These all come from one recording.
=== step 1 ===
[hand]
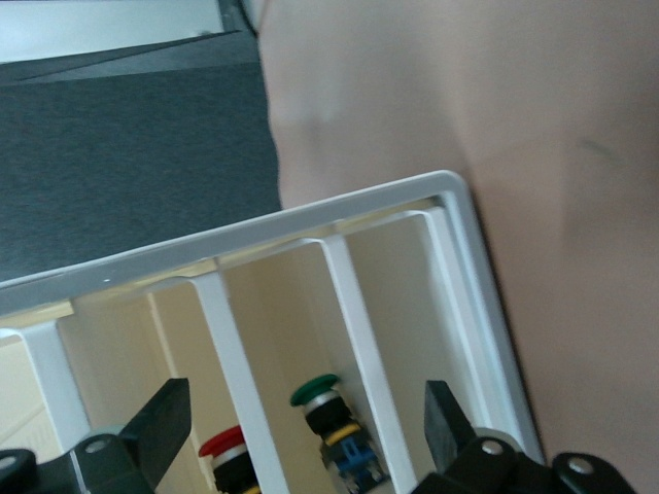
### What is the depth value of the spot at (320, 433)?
0.263 m

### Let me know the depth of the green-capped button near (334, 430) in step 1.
0.257 m

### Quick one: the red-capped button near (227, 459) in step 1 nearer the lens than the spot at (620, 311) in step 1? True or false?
false

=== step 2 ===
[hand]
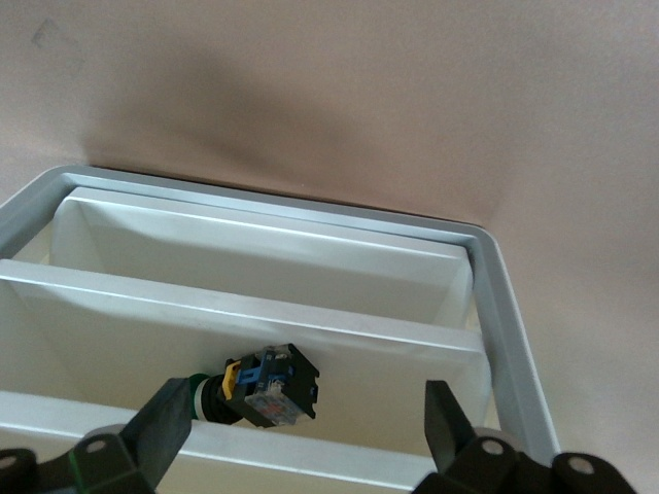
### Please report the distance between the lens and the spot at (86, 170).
0.252 m

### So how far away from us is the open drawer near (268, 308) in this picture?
0.199 m

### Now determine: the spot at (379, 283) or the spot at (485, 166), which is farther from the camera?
the spot at (379, 283)

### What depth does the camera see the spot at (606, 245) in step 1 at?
0.169 m

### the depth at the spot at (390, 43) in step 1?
0.272 m

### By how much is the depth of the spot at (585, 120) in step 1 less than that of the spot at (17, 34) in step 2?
0.044 m

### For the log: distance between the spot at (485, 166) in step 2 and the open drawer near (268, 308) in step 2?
0.142 m

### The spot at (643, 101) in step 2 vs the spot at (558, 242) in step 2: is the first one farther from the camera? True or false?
false

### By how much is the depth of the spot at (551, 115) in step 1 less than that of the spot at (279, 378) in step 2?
0.032 m

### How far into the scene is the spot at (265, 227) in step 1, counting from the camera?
0.190 m

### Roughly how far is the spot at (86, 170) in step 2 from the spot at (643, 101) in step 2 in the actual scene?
0.312 m

